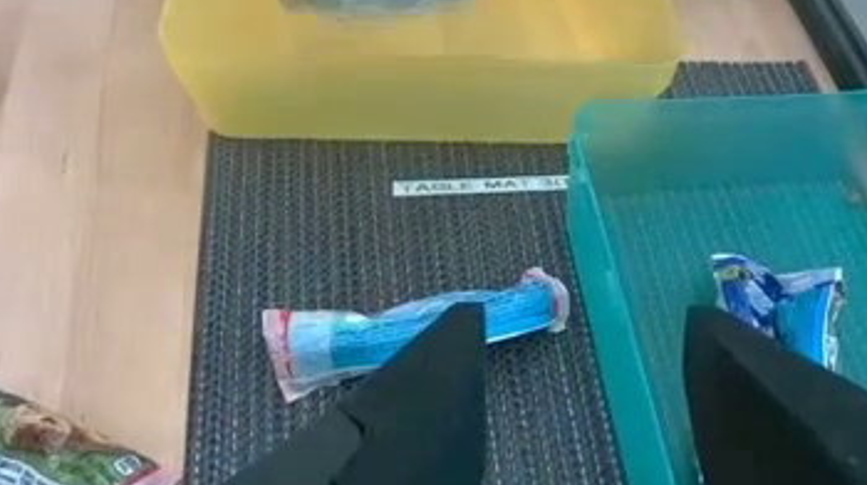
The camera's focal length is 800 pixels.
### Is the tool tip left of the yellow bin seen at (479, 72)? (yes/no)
no

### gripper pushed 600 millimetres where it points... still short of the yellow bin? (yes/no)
no

